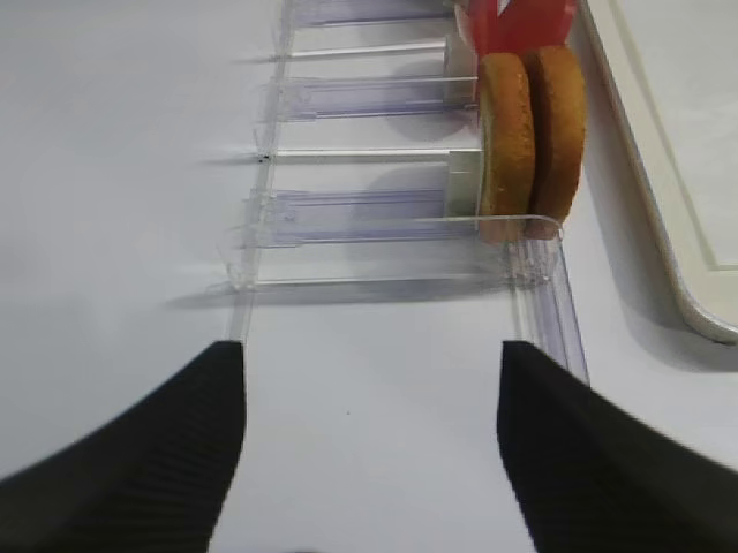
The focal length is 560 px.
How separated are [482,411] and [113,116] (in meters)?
0.336

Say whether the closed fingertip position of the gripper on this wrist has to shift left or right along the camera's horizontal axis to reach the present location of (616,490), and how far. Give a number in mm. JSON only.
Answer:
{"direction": "right", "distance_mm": 28}

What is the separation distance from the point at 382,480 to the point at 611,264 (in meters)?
0.174

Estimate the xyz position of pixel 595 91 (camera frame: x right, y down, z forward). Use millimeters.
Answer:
(159, -112, 401)

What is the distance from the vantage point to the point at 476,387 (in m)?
0.285

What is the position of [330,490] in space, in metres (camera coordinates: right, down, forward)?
(-0.019, 0.111, 0.262)

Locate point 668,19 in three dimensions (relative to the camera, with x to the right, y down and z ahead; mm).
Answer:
(228, -177, 436)

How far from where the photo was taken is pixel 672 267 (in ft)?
0.996

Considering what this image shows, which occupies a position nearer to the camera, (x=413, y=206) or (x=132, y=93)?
(x=413, y=206)

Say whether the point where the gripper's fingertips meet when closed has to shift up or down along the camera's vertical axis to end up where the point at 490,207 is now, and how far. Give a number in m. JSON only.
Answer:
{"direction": "up", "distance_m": 0.049}

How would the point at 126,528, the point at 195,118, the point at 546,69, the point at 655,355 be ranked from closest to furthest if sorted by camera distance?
the point at 126,528, the point at 546,69, the point at 655,355, the point at 195,118

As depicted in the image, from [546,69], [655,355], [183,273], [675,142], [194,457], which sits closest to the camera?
[194,457]

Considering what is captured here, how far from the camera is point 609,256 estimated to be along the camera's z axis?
32.5 centimetres

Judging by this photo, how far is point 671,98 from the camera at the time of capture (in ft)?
1.270

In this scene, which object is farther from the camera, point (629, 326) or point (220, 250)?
point (220, 250)

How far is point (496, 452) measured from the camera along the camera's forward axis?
0.267 metres

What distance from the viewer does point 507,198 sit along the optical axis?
272 millimetres

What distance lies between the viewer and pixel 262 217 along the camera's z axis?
1.175 feet

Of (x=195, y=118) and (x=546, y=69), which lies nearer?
(x=546, y=69)

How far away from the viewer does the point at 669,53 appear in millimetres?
413

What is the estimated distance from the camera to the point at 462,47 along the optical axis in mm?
362

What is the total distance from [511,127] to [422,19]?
24.4 centimetres

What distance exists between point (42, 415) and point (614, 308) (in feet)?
1.000

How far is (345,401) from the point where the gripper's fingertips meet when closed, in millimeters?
172

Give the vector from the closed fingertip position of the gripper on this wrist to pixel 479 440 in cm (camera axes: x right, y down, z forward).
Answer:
(5.1, 6.3, 14.9)

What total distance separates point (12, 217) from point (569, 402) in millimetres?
391

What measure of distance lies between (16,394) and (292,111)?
24.7cm
